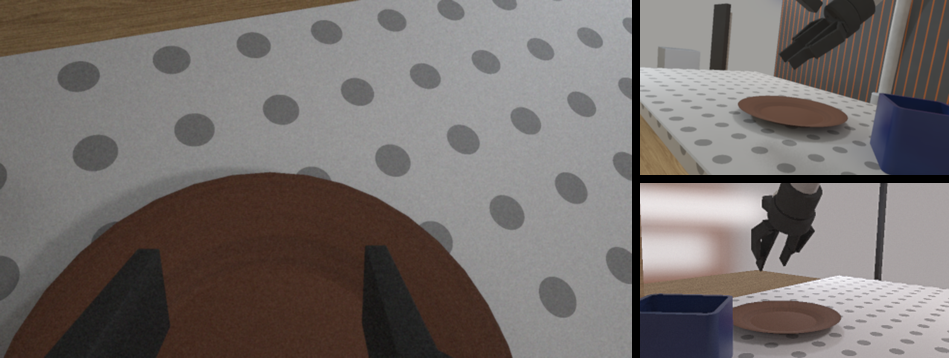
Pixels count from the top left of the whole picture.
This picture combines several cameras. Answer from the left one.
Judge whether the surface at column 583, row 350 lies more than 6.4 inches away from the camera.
Yep

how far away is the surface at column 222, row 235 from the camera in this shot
22.0 centimetres

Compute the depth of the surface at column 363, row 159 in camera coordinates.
26.8 centimetres

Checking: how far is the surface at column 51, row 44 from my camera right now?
112.2 centimetres

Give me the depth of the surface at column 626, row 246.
27.3 centimetres

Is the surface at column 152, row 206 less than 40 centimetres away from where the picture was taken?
Yep

